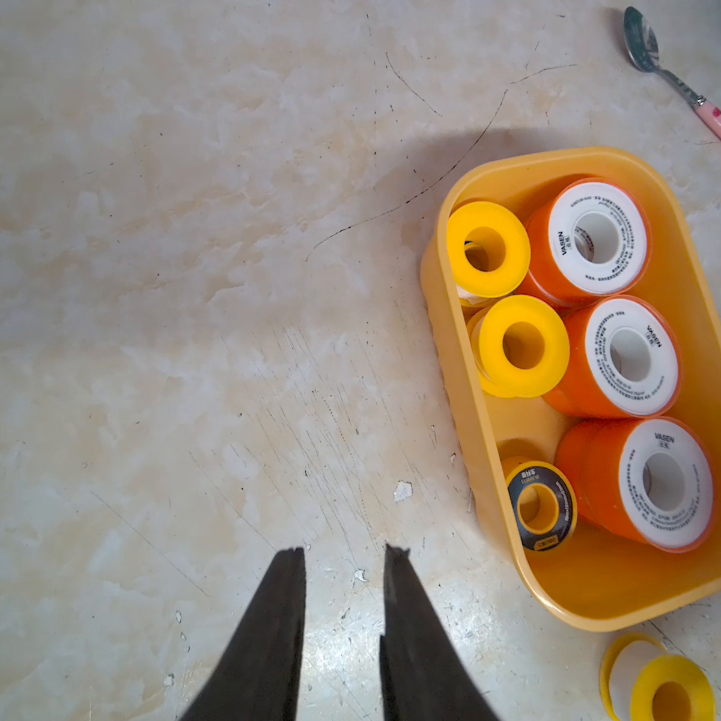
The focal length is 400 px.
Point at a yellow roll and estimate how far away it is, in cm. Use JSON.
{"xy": [488, 246], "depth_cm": 25.8}
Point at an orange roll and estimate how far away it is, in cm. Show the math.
Position in the image: (589, 236)
Endpoints: (579, 304), (594, 178)
Size in pixels = sqrt((594 - 579)^2 + (304 - 178)^2) = 127 px
Real size: about 7.5 cm
Distance = focal length * real size / size in pixels = 400 * 7.5 / 127 = 23.6 cm
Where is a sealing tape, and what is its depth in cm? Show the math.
Position in the image: (620, 381)
Endpoints: (612, 298), (612, 417)
Size in pixels = 417 - 298 = 119 px
Real size: about 6.7 cm
Distance = focal length * real size / size in pixels = 400 * 6.7 / 119 = 22.5 cm
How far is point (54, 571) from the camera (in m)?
0.229
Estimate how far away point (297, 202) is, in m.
0.280
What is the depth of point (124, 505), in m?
0.238
